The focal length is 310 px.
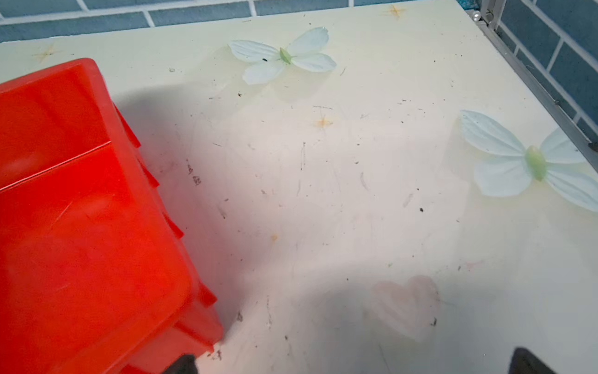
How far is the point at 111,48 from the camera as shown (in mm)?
363

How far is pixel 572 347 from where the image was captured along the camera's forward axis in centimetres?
13.7

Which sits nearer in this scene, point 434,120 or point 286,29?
point 434,120

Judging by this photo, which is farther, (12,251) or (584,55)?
(584,55)

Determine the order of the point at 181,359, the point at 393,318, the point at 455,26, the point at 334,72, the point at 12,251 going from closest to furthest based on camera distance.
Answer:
the point at 181,359
the point at 393,318
the point at 12,251
the point at 334,72
the point at 455,26

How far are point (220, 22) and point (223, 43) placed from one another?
0.146 ft

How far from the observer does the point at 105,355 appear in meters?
0.112

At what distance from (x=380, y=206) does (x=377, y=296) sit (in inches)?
2.24

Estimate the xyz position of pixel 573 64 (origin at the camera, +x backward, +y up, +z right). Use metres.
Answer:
(-0.272, 0.115, 0.274)

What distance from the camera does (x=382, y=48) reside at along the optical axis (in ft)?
1.023

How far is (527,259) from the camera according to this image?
0.543 ft

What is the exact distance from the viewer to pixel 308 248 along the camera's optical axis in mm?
191

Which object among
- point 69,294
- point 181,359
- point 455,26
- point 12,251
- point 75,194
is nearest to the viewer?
point 181,359

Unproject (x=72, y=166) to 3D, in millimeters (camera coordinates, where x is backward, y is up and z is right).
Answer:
(-254, 15, -161)

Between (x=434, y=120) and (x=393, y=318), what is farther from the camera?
(x=434, y=120)

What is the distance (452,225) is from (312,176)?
99mm

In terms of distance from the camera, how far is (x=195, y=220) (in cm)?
21.5

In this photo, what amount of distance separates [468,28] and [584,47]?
11.0 cm

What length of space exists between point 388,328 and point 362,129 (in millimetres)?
143

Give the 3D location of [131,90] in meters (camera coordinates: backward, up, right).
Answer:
(-0.315, 0.084, -0.152)

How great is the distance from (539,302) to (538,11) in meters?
0.322

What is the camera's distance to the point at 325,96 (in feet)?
0.909

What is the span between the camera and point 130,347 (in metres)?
0.112
